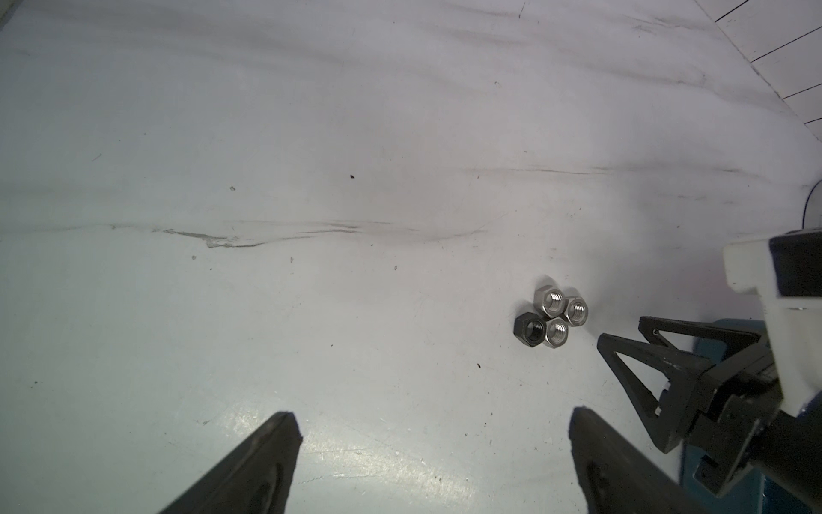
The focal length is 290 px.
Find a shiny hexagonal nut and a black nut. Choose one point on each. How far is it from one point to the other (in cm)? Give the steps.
Shiny hexagonal nut: pixel (549, 298), depth ≈ 25.7 cm
Black nut: pixel (529, 324), depth ≈ 25.0 cm
Gap in the image plane ≈ 2.8 cm
Depth gap = 25.7 − 25.0 = 0.7 cm
Total distance = √(gap in the image plane² + depth gap²) = √(2.8² + 0.7²) = 2.9 cm
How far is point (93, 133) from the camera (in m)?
0.165
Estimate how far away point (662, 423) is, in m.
0.194
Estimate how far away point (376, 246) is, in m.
0.213
